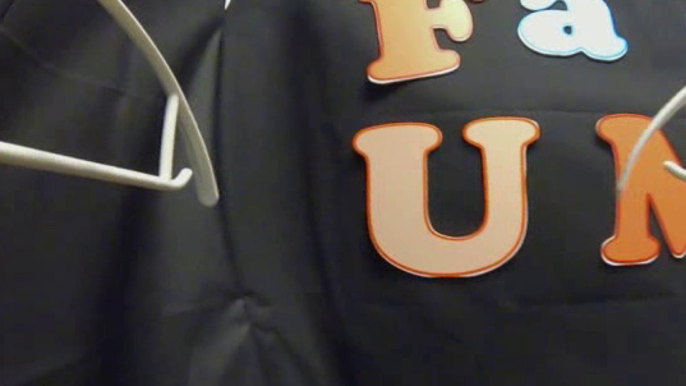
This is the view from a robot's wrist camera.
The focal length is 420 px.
Point 256,322 is at a depth of 738 mm.
From the lens, point 551,185 is about 673 mm away.
The Euclidean distance from point 349,370 to point 551,185 measures 589 mm.
Between point 228,26 and point 684,154, the one more in the foreground is point 684,154.
Point 349,370 is at a depth of 787 mm.
